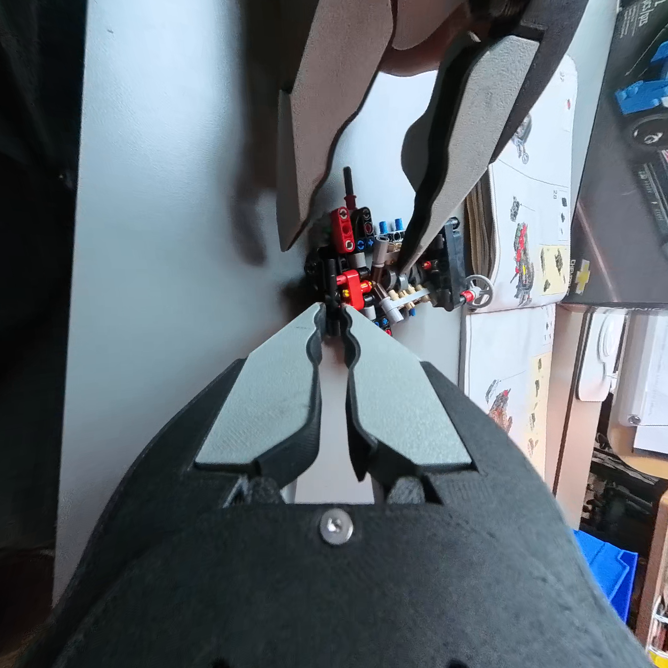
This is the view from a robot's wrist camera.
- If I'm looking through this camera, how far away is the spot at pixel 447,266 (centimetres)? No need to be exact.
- 17 cm.
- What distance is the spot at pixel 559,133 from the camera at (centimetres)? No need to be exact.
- 31 cm.
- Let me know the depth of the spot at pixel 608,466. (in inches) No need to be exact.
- 67 in.
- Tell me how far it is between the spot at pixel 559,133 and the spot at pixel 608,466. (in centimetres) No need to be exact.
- 224 cm.
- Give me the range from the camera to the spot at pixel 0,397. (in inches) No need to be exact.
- 6 in.
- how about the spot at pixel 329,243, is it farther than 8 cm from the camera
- Yes.
